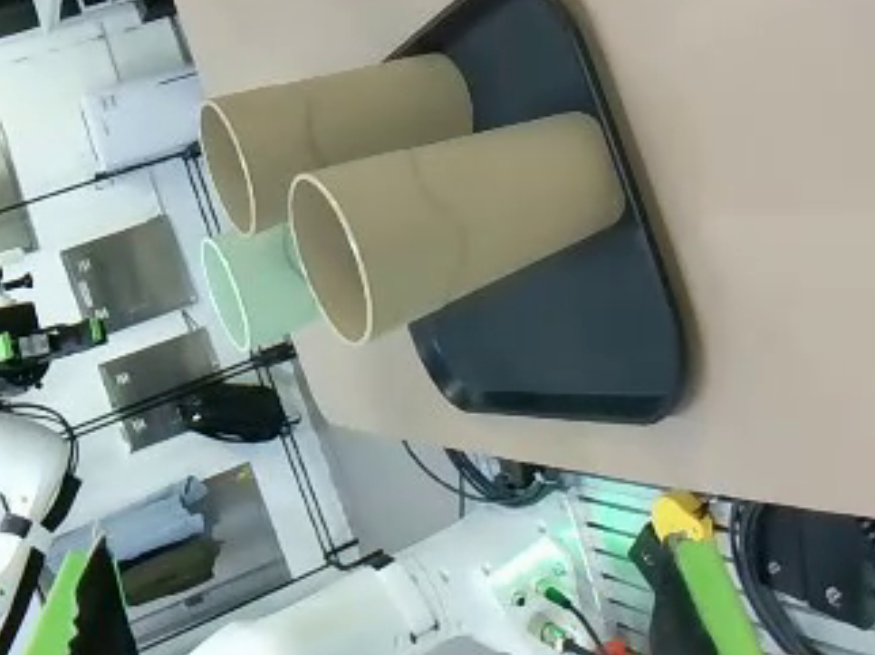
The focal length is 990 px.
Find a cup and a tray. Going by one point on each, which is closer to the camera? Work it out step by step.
Cup: at (403, 232), depth ≈ 43.6 cm
Tray: at (577, 335), depth ≈ 58.4 cm
Compare the depths: 43.6 < 58.4
Answer: cup
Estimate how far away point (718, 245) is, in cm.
45.0
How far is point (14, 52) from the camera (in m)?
4.178
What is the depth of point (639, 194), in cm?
49.0
